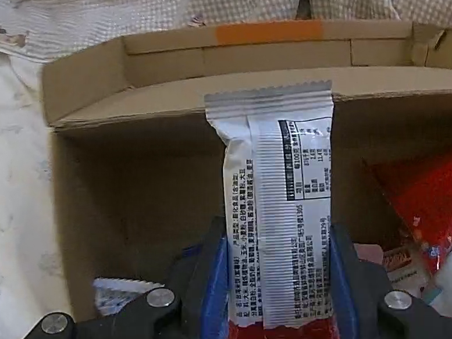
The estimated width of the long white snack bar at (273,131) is 1.2 inches.
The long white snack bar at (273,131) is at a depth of 4.4 inches.
